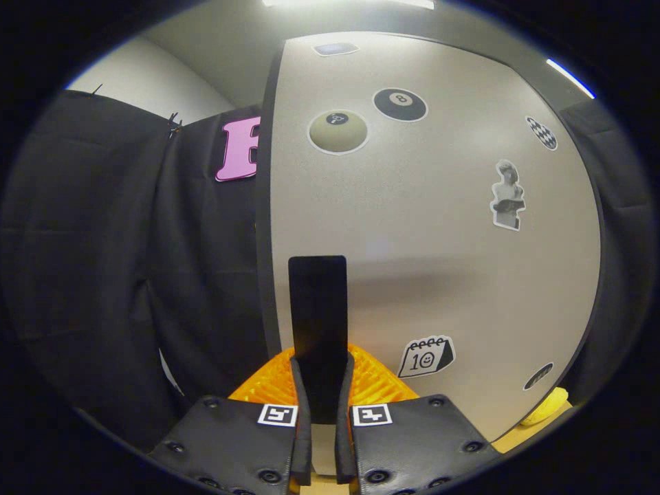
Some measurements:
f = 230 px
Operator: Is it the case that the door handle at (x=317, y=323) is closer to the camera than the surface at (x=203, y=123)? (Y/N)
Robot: Y
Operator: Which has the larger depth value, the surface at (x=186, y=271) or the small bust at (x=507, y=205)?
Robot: the surface at (x=186, y=271)
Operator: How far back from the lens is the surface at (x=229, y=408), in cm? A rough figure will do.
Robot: 6 cm
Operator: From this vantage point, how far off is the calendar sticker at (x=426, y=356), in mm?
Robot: 133 mm
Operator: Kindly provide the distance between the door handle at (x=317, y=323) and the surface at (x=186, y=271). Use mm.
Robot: 818 mm
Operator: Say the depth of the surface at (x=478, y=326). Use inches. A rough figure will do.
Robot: 5 in
